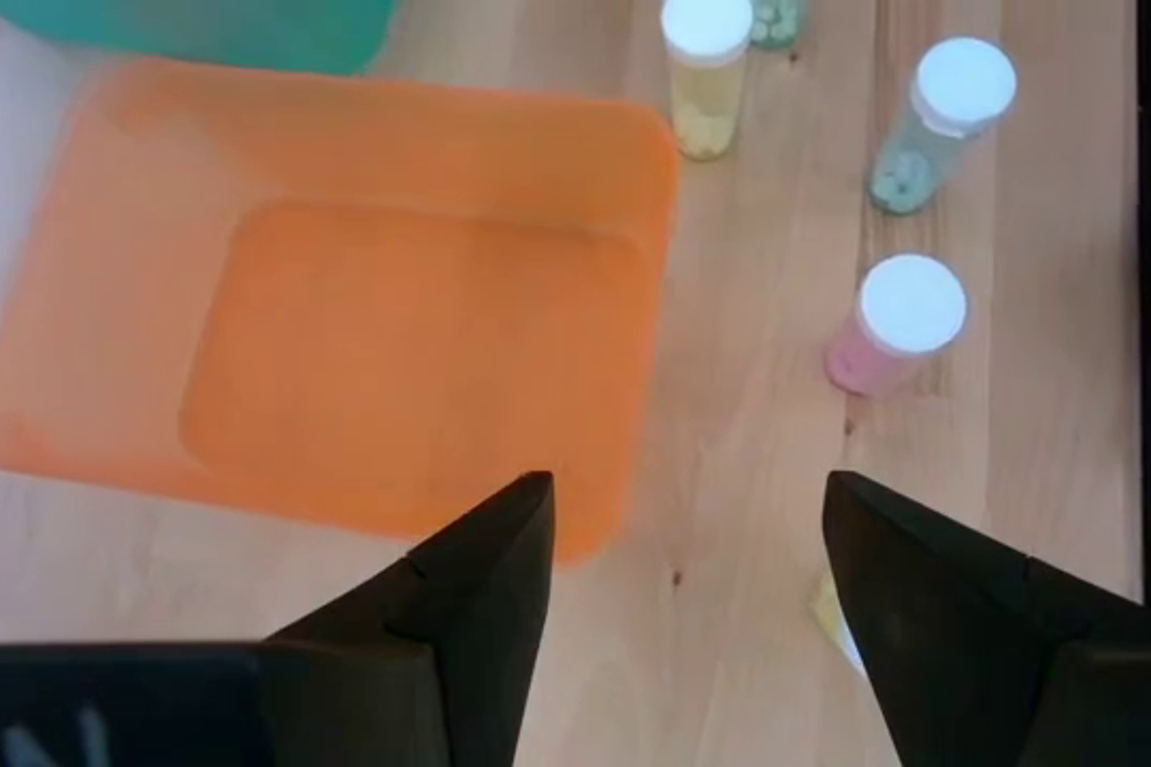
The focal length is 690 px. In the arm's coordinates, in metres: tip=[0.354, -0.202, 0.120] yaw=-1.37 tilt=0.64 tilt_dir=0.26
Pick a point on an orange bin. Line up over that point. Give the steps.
Orange bin: at (339, 320)
Spot straight below the gripper: (670, 556)
Offset right in the picture ≈ -0.121 m
Offset up in the picture ≈ 0.087 m
Picture right, in the arm's axes = (cos(yaw), sin(yaw)) = (cos(-1.37), sin(-1.37)) = (0.199, -0.980)
Picture up, in the arm's axes = (-sin(yaw), cos(yaw)) = (0.980, 0.199)
Move = offset right × picture right + offset up × picture up = -0.121 × (0.199, -0.980) + 0.087 × (0.980, 0.199) = (0.061, 0.136) m
New position = tip + move = (0.354, -0.202) + (0.061, 0.136) = (0.415, -0.066) m
Distance to move = √(0.061² + 0.136²) = 0.149 m
Lined up to begin with (within 0.02 m)? 0.149 ≥ 0.02, so no
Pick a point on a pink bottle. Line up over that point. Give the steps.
Pink bottle: at (898, 322)
Spot straight below the gripper: (670, 556)
Offset right in the picture ≈ 0.059 m
Offset up in the picture ≈ 0.054 m
Picture right, in the arm's axes = (cos(yaw), sin(yaw)) = (cos(-1.37), sin(-1.37)) = (0.199, -0.980)
Picture up, in the arm's axes = (-sin(yaw), cos(yaw)) = (0.980, 0.199)
Move = offset right × picture right + offset up × picture up = 0.059 × (0.199, -0.980) + 0.054 × (0.980, 0.199) = (0.065, -0.047) m
New position = tip + move = (0.354, -0.202) + (0.065, -0.047) = (0.419, -0.249) m
Distance to move = √(0.065² + (-0.047)²) = 0.080 m
Lined up to begin with (within 0.02 m)? 0.080 ≥ 0.02, so no
